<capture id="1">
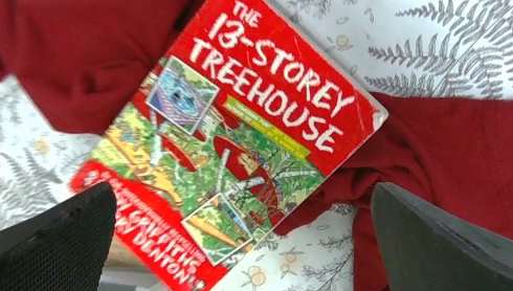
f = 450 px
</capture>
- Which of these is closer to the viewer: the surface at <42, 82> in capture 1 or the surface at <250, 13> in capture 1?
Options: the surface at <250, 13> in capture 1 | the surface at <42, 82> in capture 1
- the surface at <250, 13> in capture 1
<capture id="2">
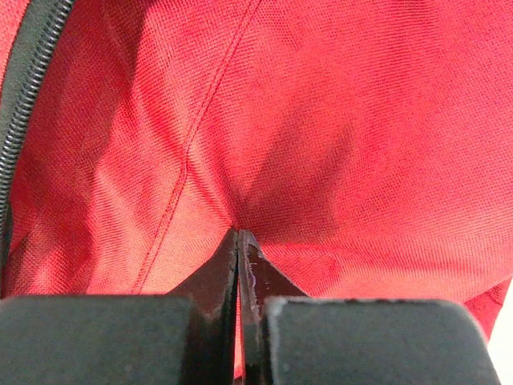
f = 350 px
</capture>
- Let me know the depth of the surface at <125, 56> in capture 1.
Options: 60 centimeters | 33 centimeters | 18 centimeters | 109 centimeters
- 33 centimeters
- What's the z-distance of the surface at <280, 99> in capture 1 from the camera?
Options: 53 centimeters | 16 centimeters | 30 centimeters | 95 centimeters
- 30 centimeters
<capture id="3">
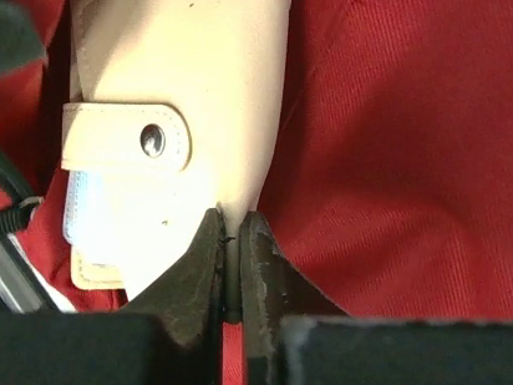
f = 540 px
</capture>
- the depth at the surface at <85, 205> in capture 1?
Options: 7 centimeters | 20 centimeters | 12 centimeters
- 12 centimeters
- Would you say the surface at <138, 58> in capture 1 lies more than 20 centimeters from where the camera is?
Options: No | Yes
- Yes
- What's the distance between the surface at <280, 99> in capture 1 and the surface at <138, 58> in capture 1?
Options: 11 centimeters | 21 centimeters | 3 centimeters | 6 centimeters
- 11 centimeters
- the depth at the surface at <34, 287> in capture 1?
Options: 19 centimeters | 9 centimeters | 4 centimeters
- 9 centimeters
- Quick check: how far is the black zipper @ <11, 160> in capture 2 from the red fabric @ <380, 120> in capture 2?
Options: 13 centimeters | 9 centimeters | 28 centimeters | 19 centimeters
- 13 centimeters
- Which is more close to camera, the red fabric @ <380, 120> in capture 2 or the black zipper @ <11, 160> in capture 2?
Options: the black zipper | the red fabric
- the black zipper
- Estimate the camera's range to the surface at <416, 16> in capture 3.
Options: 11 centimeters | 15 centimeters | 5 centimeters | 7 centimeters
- 15 centimeters
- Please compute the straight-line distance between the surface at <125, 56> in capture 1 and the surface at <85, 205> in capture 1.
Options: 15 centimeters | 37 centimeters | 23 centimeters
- 23 centimeters
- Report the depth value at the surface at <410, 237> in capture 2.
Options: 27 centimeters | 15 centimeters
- 15 centimeters
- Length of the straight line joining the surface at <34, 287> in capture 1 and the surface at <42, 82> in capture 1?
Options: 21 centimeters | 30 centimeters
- 30 centimeters
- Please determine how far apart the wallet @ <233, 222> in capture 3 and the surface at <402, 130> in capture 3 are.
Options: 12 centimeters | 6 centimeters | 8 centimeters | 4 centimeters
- 6 centimeters
